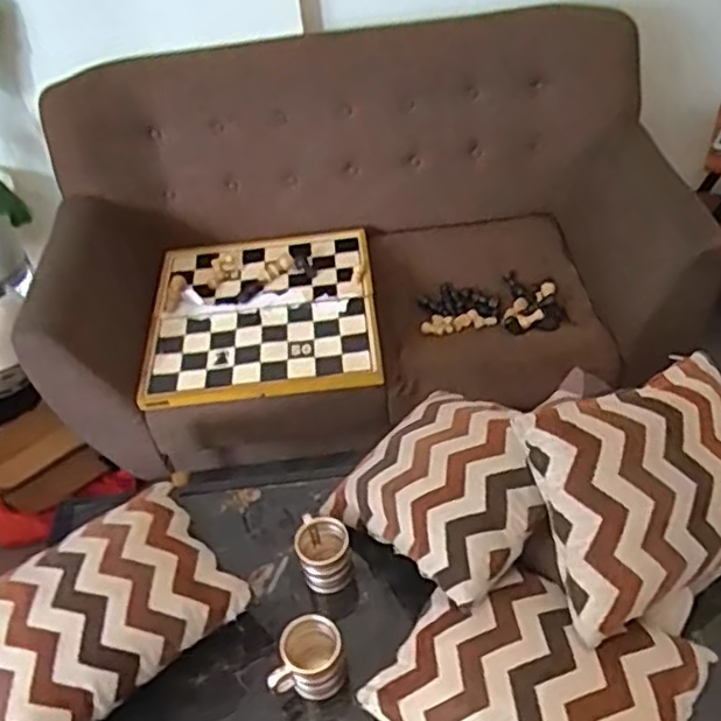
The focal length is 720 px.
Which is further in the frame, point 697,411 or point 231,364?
point 231,364

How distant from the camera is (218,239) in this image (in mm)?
1818

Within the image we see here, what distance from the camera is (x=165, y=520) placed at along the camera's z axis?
3.419 feet

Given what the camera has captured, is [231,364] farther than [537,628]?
Yes

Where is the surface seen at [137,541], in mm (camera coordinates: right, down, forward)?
(-308, 250, 1000)

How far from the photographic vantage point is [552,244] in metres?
1.689

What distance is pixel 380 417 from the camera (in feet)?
4.916

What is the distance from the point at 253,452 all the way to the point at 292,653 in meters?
0.636

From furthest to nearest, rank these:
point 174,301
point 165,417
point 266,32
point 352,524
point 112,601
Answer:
point 266,32 > point 174,301 > point 165,417 > point 352,524 > point 112,601

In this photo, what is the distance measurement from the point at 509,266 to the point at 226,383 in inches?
28.42

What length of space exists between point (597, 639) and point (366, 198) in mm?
1169

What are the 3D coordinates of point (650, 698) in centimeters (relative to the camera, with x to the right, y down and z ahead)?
(32.1, 37.3, 80.2)

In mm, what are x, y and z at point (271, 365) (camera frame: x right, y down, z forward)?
(-187, 11, 1513)

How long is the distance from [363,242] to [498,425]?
833mm

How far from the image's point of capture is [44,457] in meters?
1.760

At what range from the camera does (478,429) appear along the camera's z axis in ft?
3.361

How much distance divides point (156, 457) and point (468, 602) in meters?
0.924

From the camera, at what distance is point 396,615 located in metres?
1.081

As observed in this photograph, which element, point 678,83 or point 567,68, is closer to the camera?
point 567,68

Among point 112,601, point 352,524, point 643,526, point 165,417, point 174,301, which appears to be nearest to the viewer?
point 643,526

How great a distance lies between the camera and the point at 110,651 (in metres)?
0.911

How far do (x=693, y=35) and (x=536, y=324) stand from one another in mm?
951

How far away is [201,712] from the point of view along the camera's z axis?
3.200 feet
